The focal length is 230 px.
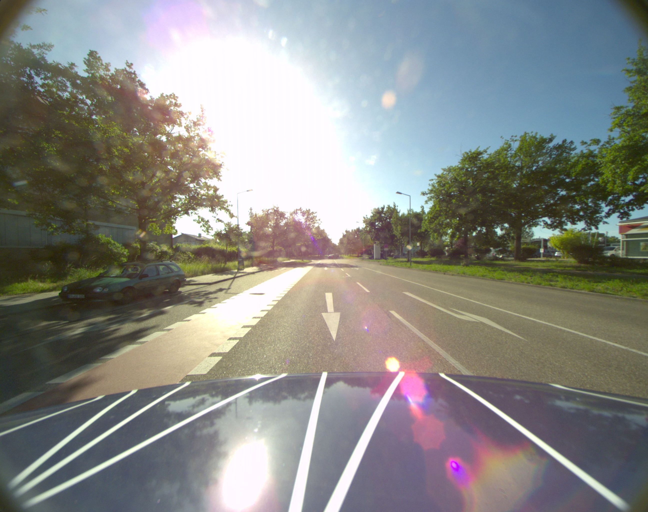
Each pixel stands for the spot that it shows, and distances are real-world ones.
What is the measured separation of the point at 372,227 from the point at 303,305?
115 feet

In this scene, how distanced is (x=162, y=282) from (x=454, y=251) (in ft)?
130

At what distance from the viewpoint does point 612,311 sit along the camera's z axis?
6.67 m

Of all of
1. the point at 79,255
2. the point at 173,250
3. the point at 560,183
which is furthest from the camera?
the point at 173,250

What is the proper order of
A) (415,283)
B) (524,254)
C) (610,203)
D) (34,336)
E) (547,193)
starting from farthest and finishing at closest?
1. (524,254)
2. (547,193)
3. (610,203)
4. (415,283)
5. (34,336)

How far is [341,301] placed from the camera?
7960mm

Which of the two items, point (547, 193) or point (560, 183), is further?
point (547, 193)

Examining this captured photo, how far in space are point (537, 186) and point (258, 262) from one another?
32.5 metres

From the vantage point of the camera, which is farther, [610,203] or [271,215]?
[271,215]

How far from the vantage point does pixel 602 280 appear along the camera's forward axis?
1111 centimetres

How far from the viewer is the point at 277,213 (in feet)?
161

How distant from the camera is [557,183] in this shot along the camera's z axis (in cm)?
1886

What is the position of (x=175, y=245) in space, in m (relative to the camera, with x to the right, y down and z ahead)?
(-19.62, -1.70, 29.71)

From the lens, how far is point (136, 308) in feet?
26.0

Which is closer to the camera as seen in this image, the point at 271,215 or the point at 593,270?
the point at 593,270

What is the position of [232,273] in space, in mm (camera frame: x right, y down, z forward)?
(-8307, 1309, 20355)

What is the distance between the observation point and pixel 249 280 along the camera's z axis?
15800mm

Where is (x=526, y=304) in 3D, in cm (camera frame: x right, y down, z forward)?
(674, 152, 762)

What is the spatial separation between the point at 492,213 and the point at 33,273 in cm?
2972

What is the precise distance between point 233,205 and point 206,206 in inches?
81.0

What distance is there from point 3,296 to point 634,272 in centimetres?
3148

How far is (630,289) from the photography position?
27.3 ft

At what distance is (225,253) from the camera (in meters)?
31.3
